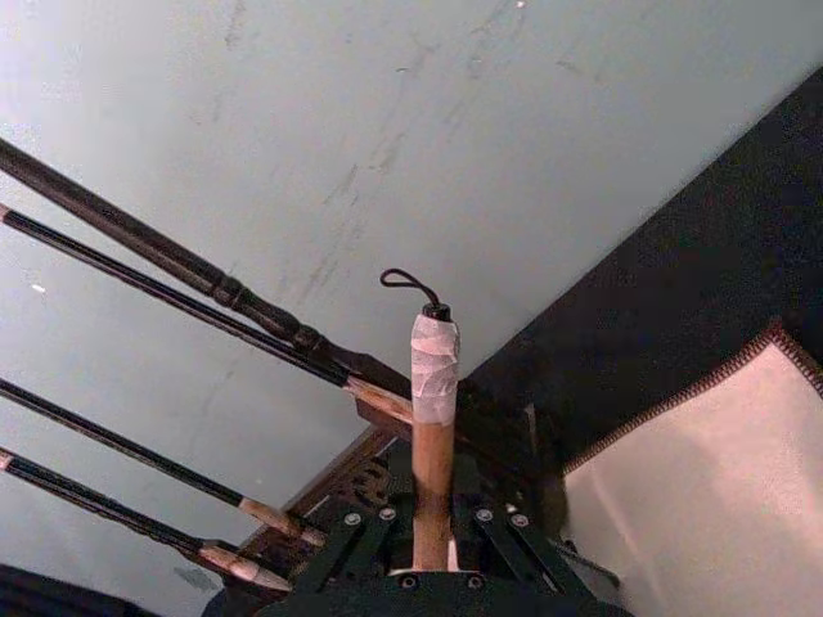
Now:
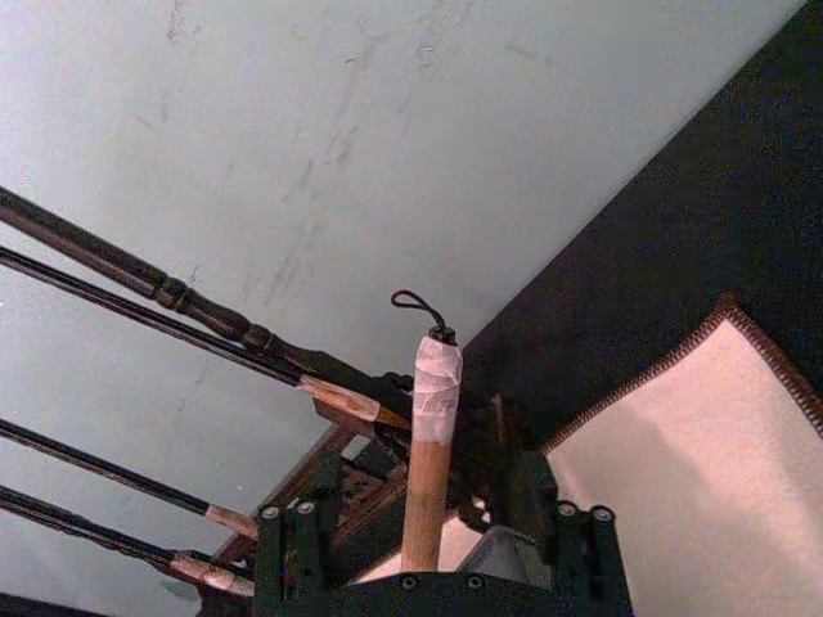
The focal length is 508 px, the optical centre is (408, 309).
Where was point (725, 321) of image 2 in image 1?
[771, 345]
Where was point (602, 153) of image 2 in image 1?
[645, 170]
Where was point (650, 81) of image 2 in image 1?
[698, 101]
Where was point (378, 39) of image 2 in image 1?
[431, 50]
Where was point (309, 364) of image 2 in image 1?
[355, 366]
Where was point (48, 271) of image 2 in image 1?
[115, 266]
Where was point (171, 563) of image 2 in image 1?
[200, 551]
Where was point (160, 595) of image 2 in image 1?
[173, 581]
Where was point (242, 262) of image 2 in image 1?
[280, 261]
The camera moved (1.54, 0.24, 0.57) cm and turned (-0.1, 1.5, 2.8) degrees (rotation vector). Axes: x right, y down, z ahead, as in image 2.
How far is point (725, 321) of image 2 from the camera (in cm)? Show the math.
In image 1: (771, 345)
Lens distortion: small
With the camera's turn undone = (771, 345) rotated by (0.1, -1.5, -2.8) degrees = (753, 326)
Disparity in x = 753 - 725 = 28 px
Pixels from centre = 753 - 408 = 345 px
Depth = (focal length · move right - pixels from centre · move ahead) / disparity = (508 · 1.54 - 345 · 0.57) / 28 = (782.32 - 196.65) / 28 = 585.67 / 28 = 20.9 cm
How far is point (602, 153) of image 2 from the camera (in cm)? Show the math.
In image 1: (645, 170)
Lens distortion: small
With the camera's turn undone = (645, 170) rotated by (0.1, -1.5, -2.8) degrees = (622, 160)
Disparity in x = 622 - 602 = 20 px
Pixels from centre = 622 - 408 = 214 px
Depth = (focal length · move right - pixels from centre · move ahead) / disparity = (508 · 1.54 - 214 · 0.57) / 20 = (782.32 - 121.98) / 20 = 660.34 / 20 = 33.0 cm
